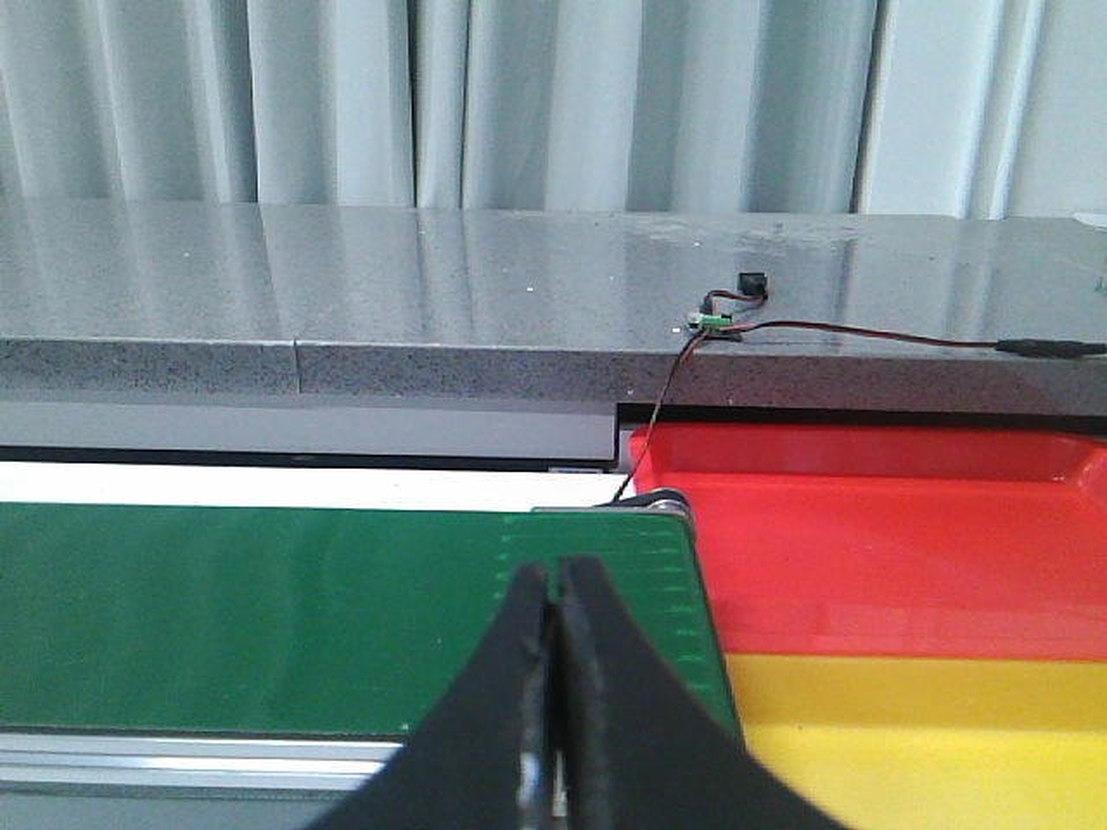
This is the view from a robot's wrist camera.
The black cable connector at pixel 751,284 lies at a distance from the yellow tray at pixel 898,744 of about 42.1 centimetres.
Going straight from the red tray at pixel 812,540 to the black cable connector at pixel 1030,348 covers 20.1 centimetres.
